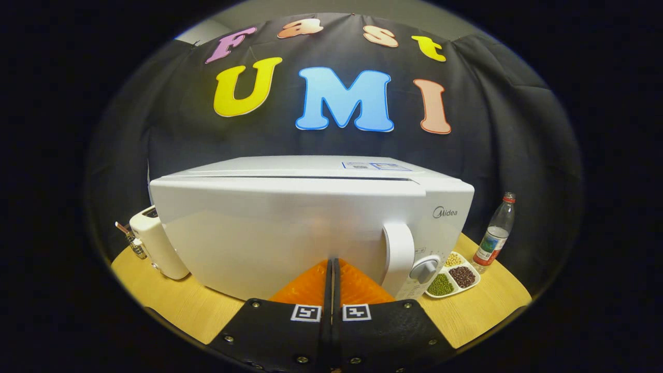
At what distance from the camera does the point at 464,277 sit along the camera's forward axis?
22.9 cm

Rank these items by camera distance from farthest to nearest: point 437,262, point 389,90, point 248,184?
1. point 389,90
2. point 437,262
3. point 248,184

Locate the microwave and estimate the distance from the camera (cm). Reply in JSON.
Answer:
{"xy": [290, 228], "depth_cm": 13.0}

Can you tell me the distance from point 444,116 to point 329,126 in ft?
1.576

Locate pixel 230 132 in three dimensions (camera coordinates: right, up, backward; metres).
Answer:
(-0.402, 0.263, -0.517)

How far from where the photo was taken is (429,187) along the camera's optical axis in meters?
0.124

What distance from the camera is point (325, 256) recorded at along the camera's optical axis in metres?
0.139

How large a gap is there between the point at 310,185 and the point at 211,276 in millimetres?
229

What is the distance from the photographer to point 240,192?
0.120 m

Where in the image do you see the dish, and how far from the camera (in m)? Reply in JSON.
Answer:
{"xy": [453, 277], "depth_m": 0.241}

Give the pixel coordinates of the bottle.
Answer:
(496,235)

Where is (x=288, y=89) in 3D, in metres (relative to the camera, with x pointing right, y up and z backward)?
(-0.173, 0.430, -0.490)

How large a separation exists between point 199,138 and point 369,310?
2.630 ft

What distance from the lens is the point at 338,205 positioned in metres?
0.123

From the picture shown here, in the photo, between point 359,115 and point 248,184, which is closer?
point 248,184

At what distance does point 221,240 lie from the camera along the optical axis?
0.454 ft

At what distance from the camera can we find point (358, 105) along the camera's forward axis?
51.9 cm

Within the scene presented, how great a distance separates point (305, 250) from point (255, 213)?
0.056 m

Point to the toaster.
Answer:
(155,243)

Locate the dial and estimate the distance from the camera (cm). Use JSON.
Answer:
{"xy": [424, 268], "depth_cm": 14.4}

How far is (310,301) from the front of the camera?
0.267ft

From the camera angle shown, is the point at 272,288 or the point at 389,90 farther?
the point at 389,90
